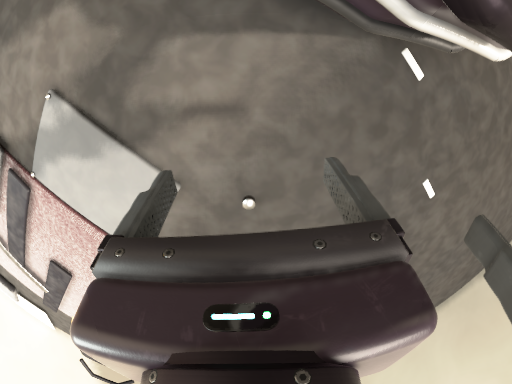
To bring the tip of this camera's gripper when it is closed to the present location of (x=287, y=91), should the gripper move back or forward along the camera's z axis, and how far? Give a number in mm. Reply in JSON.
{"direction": "forward", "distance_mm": 140}

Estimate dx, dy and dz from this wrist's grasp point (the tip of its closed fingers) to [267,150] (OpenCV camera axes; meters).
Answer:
(0.024, -0.053, 0.190)

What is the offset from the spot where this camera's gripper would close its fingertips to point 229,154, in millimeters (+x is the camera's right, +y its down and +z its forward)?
(-36, -47, 192)

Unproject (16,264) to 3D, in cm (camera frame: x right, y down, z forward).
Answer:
(-93.7, 28.4, 50.2)

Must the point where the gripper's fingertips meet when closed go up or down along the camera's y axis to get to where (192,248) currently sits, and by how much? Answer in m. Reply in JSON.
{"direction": "down", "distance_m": 0.031}

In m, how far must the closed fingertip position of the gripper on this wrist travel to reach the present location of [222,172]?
0.215

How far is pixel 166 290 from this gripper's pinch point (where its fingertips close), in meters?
0.115

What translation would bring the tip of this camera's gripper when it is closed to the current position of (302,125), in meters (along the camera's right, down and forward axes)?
(0.076, -0.089, 0.168)

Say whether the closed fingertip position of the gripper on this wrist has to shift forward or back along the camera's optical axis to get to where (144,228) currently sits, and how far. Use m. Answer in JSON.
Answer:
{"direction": "back", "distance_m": 0.053}

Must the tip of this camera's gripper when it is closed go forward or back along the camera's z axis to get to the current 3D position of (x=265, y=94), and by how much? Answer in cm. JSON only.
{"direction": "forward", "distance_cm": 14.2}

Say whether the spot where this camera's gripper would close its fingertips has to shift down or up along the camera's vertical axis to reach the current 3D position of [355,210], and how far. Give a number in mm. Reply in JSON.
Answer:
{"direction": "down", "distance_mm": 22}

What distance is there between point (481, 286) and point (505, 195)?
1.768ft

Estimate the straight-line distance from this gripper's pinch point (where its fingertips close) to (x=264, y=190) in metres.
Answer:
0.230

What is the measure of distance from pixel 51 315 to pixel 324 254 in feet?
5.346

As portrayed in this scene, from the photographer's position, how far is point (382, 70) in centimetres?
28.0

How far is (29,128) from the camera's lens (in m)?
0.295

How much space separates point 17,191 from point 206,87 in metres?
0.534

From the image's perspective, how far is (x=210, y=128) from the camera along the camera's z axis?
1.085 feet

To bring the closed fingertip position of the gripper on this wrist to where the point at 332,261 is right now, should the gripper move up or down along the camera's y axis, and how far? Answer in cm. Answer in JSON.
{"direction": "down", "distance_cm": 3.3}

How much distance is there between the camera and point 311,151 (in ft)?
1.165
